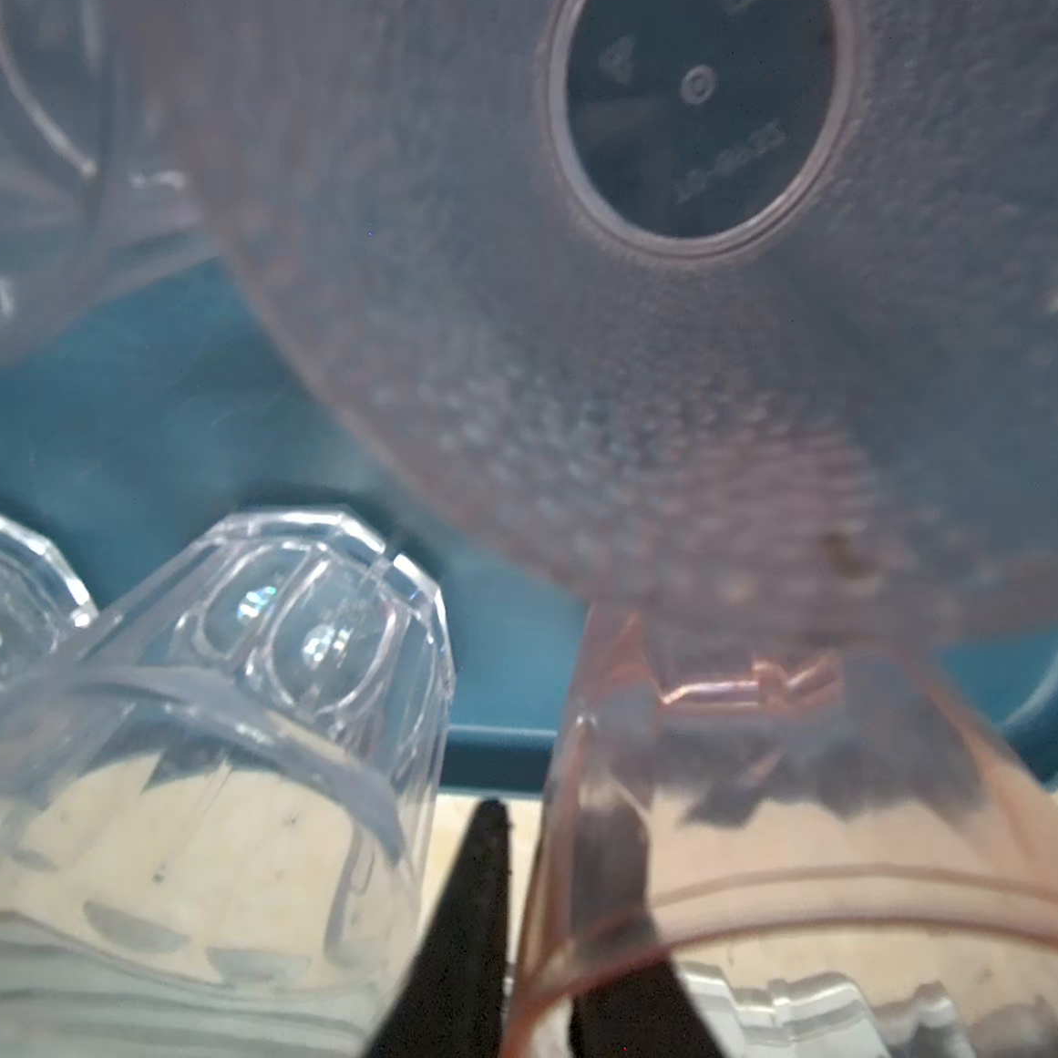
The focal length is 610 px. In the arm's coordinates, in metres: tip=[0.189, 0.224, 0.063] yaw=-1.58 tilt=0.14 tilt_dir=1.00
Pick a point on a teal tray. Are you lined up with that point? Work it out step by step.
Teal tray: at (501, 702)
Spot straight below the gripper: (559, 639)
Offset right in the image ≈ -0.015 m
Offset up in the image ≈ -0.019 m
Image right, in the arm's axes = (cos(yaw), sin(yaw)) = (cos(-1.58), sin(-1.58)) = (-0.009, -1.000)
Image up, in the arm's axes = (-sin(yaw), cos(yaw)) = (1.000, -0.009)
Move = offset right × image right + offset up × image up = -0.015 × (-0.009, -1.000) + (-0.019) × (1.000, -0.009) = (-0.019, 0.015) m
Goal = tip + move = (0.189, 0.224) + (-0.019, 0.015) = (0.170, 0.239) m
Distance to move = √((-0.019)² + 0.015²) = 0.024 m
Lined up (within 0.02 m)? 0.024 ≥ 0.02, so no
